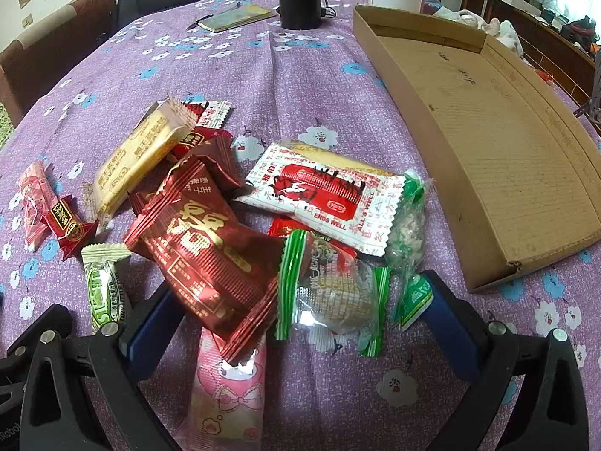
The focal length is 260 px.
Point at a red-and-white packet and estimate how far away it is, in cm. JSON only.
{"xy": [347, 205], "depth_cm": 11.2}
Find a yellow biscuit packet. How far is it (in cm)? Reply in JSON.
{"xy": [167, 122], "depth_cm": 13.4}
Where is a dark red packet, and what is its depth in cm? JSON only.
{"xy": [221, 267], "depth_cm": 8.4}
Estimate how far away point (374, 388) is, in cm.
8.2
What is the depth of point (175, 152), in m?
0.14
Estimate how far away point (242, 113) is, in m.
0.18
